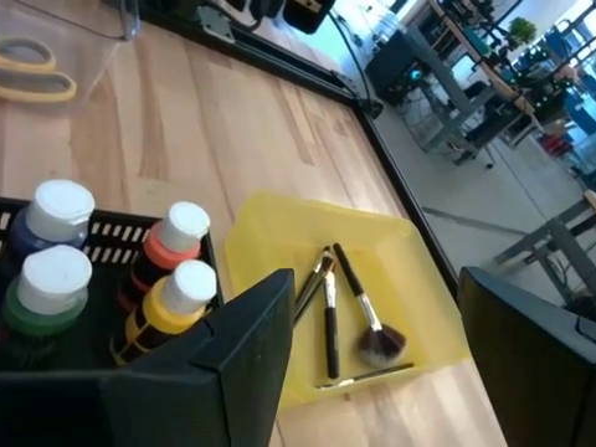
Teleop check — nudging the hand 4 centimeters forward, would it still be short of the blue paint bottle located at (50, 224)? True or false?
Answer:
True.
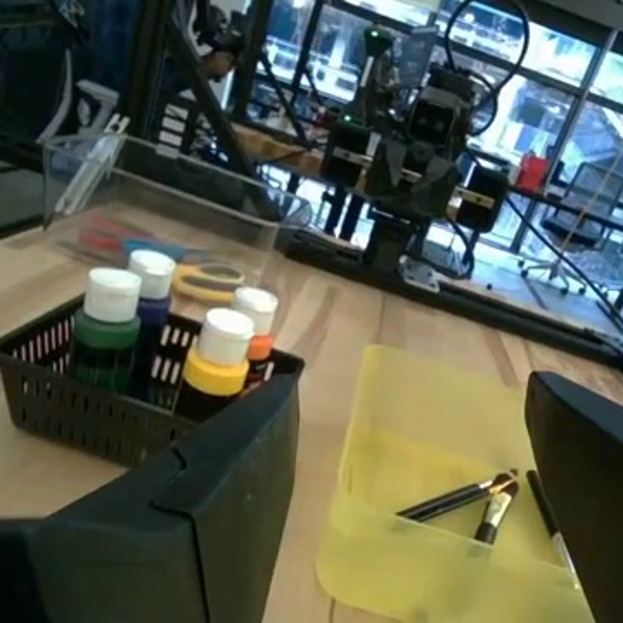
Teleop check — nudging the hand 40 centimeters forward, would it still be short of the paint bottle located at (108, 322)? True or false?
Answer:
False.
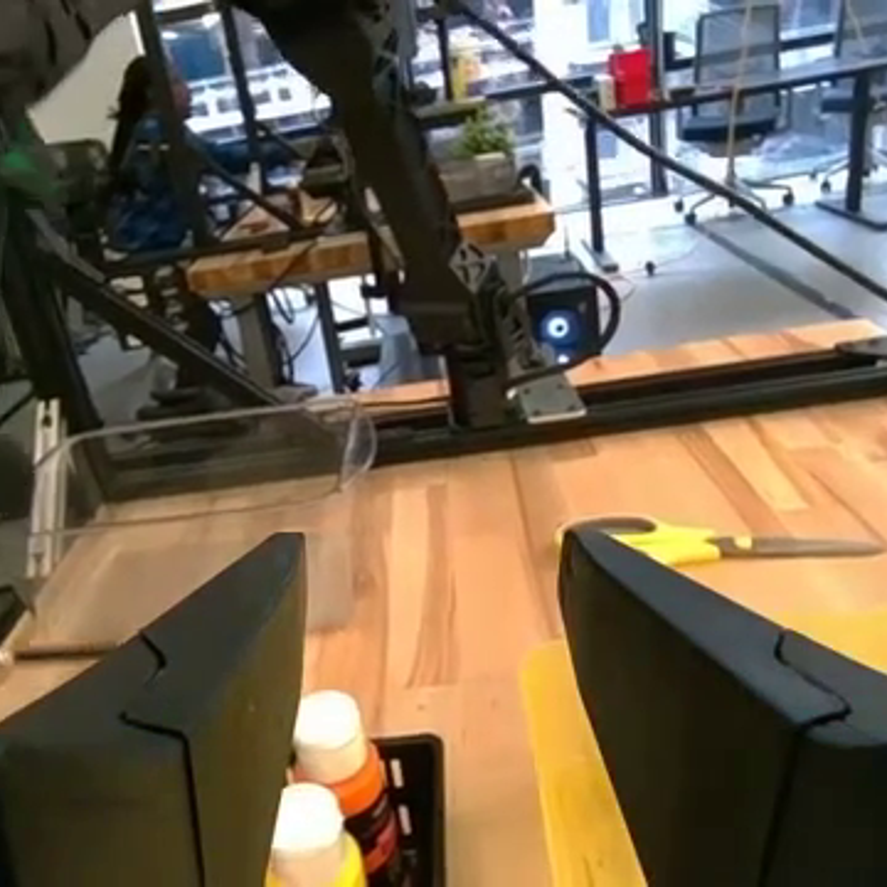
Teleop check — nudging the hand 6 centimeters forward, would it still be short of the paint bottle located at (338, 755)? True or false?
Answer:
True.
